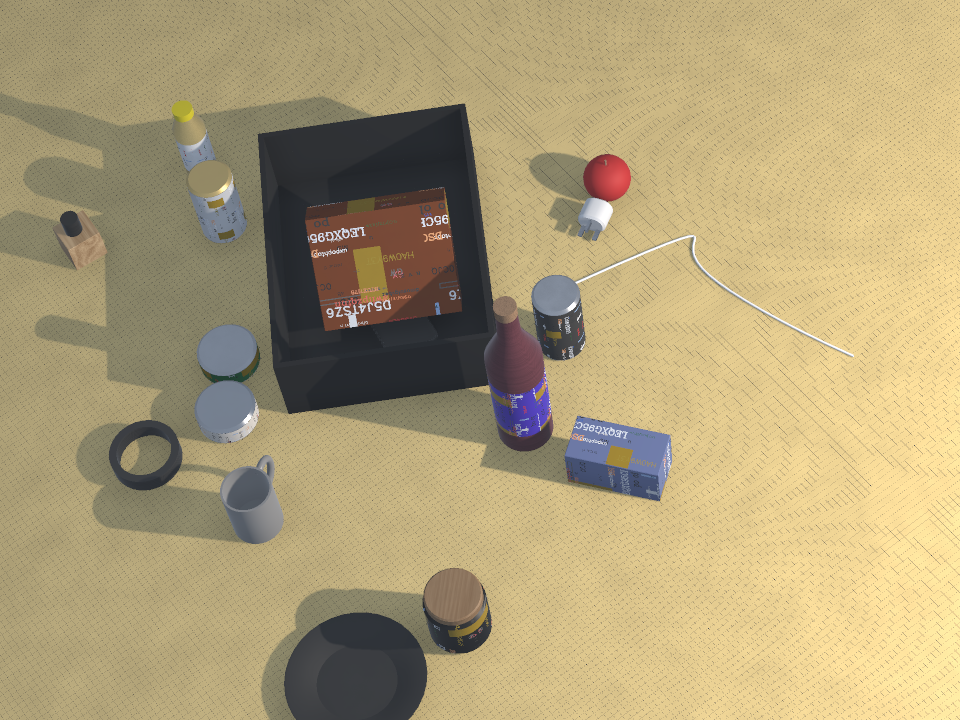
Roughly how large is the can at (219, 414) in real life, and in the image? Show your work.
True size: about 8.4 cm
Edge pixels: (199, 425), (254, 397)
Size in pixels = sqrt((254 - 199)^2 + (425 - 397)^2) = 62 px
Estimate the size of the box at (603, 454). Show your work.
True size: about 13.6 cm
Edge pixels: (567, 447), (669, 469)
Size in pixels = sqrt((669 - 567)^2 + (469 - 447)^2) = 104 px
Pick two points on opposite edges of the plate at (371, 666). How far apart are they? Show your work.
True size: about 18.0 cm
Edge pixels: (287, 666), (426, 666)
Size in pixels = 426 - 287 = 139 px
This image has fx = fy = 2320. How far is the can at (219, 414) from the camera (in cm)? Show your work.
Depth = focal length * true size / size in pixels = 2320 * 8.4 / 62 = 314.3 cm
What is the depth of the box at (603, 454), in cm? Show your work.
Depth = focal length * true size / size in pixels = 2320 * 13.6 / 104 = 303.4 cm
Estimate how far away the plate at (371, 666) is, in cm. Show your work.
Depth = focal length * true size / size in pixels = 2320 * 18.0 / 139 = 300.4 cm
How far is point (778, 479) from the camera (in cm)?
307.0
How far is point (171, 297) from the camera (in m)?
3.33
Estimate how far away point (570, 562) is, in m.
3.04
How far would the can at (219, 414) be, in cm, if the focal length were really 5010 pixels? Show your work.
Depth = focal length * true size / size in pixels = 5010 * 8.4 / 62 = 678.8 cm
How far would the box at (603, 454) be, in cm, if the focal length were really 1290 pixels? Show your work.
Depth = focal length * true size / size in pixels = 1290 * 13.6 / 104 = 168.7 cm
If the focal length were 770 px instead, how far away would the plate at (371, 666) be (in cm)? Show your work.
Depth = focal length * true size / size in pixels = 770 * 18.0 / 139 = 99.7 cm
